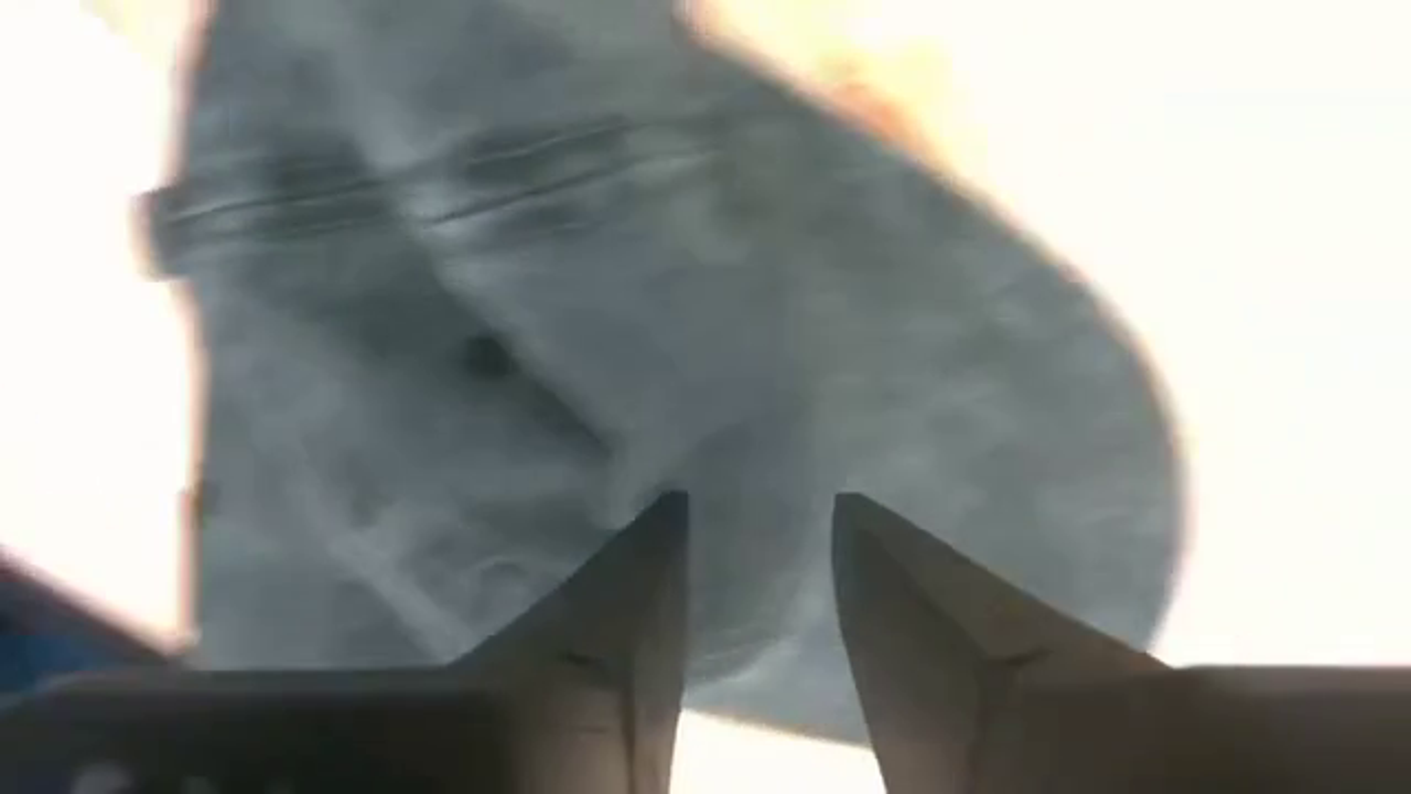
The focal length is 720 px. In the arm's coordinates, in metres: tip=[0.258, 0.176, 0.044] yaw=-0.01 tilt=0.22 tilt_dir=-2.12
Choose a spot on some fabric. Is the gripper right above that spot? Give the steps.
Fabric: pixel (585, 287)
Spot straight below the gripper: (780, 348)
Offset right in the picture ~ -0.042 m
Offset up in the picture ~ 0.014 m
Picture right, in the arm's axes = (cos(yaw), sin(yaw)) = (cos(-0.01), sin(-0.01)) = (1.000, -0.010)
Picture up, in the arm's axes = (-sin(yaw), cos(yaw)) = (0.010, 1.000)
Move = offset right * picture right + offset up * picture up = -0.042 * (1.000, -0.010) + 0.014 * (0.010, 1.000) = (-0.042, 0.014) m
Goal = tip + move = (0.258, 0.176) + (-0.042, 0.014) = (0.216, 0.190) m
Distance to move = sqrt((-0.042)**2 + 0.014**2) = 0.044 m
Lined up (within 0.02 m)? 0.044 >= 0.02, so no
